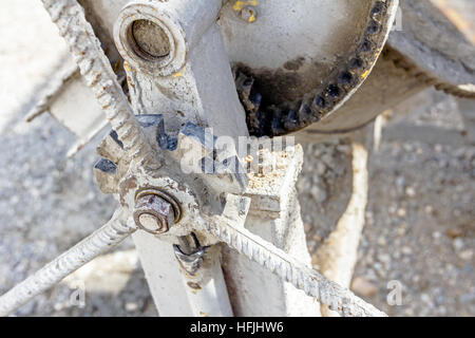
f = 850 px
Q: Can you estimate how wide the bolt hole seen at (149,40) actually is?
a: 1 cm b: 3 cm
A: b
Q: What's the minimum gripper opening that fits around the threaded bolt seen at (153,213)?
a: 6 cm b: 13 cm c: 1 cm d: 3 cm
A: d
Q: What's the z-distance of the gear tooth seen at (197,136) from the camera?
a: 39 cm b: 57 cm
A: b
